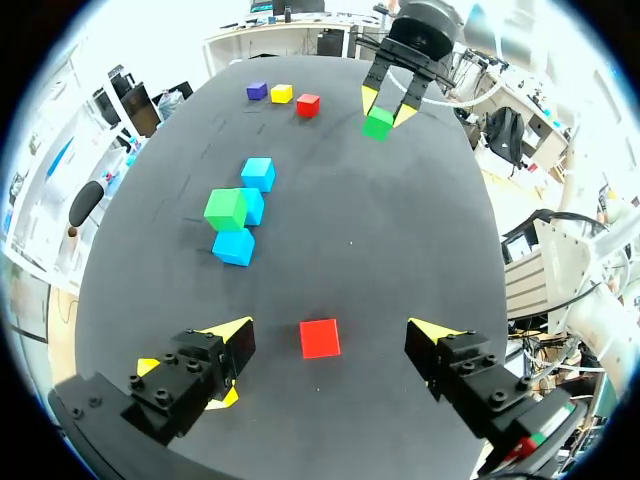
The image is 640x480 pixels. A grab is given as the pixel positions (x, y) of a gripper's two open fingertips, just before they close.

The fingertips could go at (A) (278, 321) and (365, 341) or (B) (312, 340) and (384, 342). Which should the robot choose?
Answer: A

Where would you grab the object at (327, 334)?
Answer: [[291, 339], [349, 336]]

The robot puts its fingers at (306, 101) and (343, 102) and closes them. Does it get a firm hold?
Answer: No

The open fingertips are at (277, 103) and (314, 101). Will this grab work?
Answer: No

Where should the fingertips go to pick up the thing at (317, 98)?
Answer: [[295, 106], [322, 112]]

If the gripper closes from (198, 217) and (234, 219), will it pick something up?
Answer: No

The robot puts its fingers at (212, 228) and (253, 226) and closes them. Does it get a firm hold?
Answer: Yes

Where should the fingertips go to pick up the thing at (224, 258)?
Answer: [[208, 231], [256, 230]]

